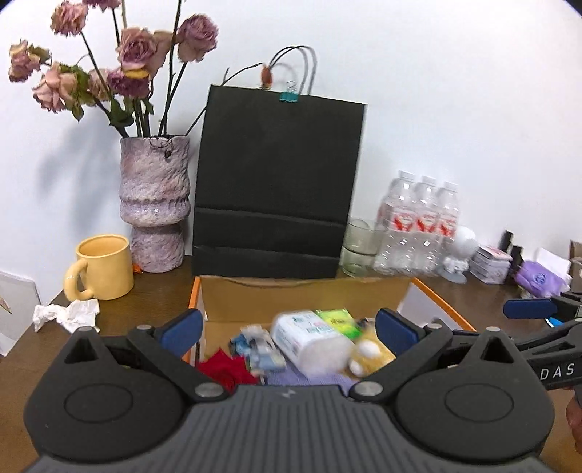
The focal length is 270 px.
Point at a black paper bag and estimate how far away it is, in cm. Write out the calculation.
Location: (277, 165)
Opposite edges: (196, 178), (351, 197)
Span in pixels = √((351 − 196)² + (197 − 178)²) = 156 px
Actual span ≈ 24.6 cm
Distance = focal length × actual span / span in pixels = 270 × 24.6 / 156 = 42.6 cm
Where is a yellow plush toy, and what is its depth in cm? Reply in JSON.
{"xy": [370, 353], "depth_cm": 26.3}
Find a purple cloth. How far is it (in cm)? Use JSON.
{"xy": [291, 376], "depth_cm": 27.0}
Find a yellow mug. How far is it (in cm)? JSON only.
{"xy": [104, 268], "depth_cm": 33.0}
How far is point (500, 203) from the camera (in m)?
0.590
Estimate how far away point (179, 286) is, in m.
0.425
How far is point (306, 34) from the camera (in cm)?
41.5
